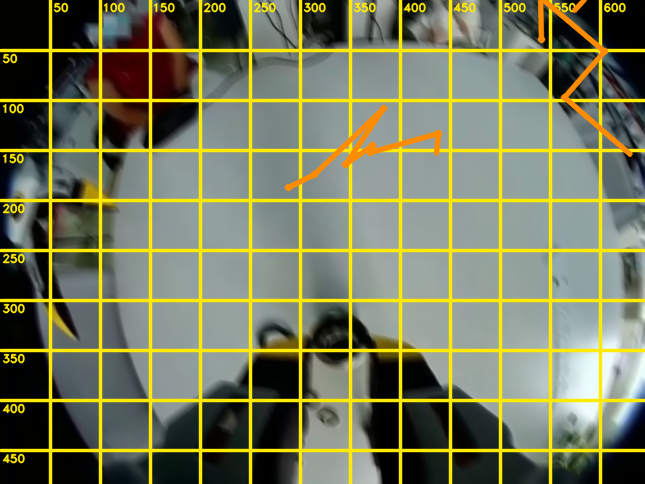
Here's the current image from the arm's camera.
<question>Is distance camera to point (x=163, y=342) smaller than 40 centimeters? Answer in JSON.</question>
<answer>{"value": true}</answer>
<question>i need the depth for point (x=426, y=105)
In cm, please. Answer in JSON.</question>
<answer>{"value_cm": 21.4}</answer>
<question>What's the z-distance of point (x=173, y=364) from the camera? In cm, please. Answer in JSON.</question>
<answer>{"value_cm": 16.6}</answer>
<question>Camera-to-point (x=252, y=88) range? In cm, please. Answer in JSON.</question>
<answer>{"value_cm": 23.1}</answer>
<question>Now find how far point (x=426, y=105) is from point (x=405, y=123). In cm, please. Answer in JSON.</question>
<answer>{"value_cm": 5.7}</answer>
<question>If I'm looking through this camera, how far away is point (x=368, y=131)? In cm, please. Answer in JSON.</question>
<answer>{"value_cm": 20.6}</answer>
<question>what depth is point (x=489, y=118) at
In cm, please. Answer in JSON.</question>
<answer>{"value_cm": 21.2}</answer>
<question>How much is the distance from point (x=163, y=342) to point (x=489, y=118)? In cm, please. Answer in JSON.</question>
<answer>{"value_cm": 53.0}</answer>
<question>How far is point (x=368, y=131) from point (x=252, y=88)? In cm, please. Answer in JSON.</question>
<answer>{"value_cm": 18.6}</answer>
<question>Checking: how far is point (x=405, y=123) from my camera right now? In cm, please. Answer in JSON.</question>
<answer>{"value_cm": 20.8}</answer>
